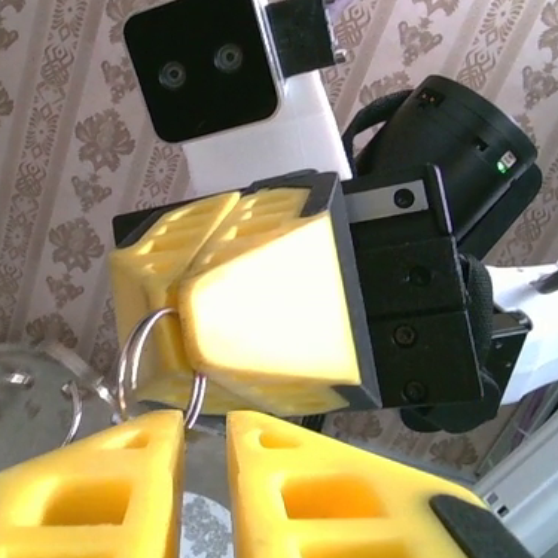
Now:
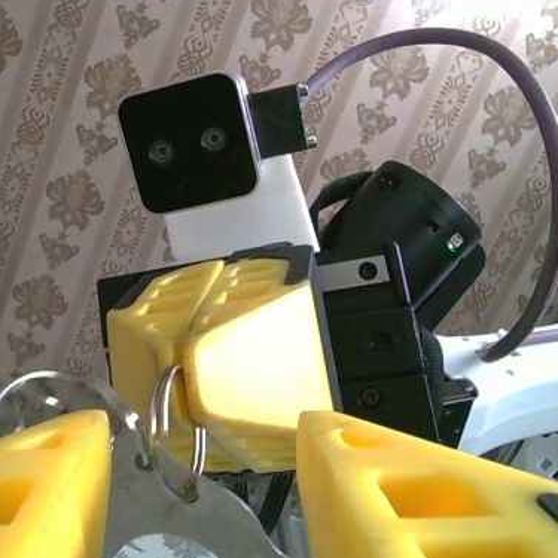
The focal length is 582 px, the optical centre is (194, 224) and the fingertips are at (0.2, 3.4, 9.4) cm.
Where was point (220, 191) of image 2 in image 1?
[239, 116]
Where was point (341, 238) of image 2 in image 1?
[377, 164]
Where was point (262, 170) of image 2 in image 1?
[285, 90]
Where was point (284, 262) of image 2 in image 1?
[305, 191]
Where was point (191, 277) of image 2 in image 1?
[202, 211]
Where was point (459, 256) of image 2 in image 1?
[510, 178]
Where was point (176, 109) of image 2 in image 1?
[186, 25]
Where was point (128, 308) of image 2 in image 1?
[130, 247]
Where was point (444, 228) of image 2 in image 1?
[493, 147]
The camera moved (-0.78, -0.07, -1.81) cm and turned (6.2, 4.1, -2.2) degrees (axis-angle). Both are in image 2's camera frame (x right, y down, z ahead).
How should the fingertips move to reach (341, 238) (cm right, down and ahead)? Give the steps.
Same point in image 1: (377, 164)
Lens distortion: small
Corrected for the turn = (377, 164) rotated by (-6.2, -4.1, 2.2) degrees = (332, 234)
Shift in x = 332 - 341 = -9 px, too small to triangulate
Estimated depth ≈ 25.6 cm
Right of the camera = (x - centre x) × depth / focal length = (341 - 194) × 25.6 / 582 = 6.5 cm
Down from the camera = (y - centre y) × depth / focal length = (238 - 224) × 25.6 / 582 = 0.6 cm
Offset = (right, down, depth) - fingertips = (6.5, 0.6, 25.6) - (0.2, 3.4, 9.4) = (6.3, -2.8, 16.2) cm
Between the fingers? no
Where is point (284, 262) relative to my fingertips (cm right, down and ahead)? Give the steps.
Same point in image 1: (305, 191)
Lens distortion: small
Corrected for the turn = (305, 191) rotated by (-6.2, -4.1, 2.2) degrees = (262, 258)
Shift in x = 262 - 284 = -22 px
Pixels from centre = 262 - 194 = 68 px
Depth = (focal length × move right - pixels from centre × move ahead) / shift = (582 × (-0.78) - 68 × (-1.81)) / (-22) = (-453.96 - (-123.08)) / (-22) = -330.88 / (-22) = 15.0 cm
Right of the camera = (x - centre x) × depth / focal length = (284 - 194) × 15.0 / 582 = 2.3 cm
Down from the camera = (y - centre y) × depth / focal length = (262 - 224) × 15.0 / 582 = 1.0 cm
Offset = (right, down, depth) - fingertips = (2.3, 1.0, 15.0) - (0.2, 3.4, 9.4) = (2.1, -2.4, 5.6) cm
Between the fingers? no
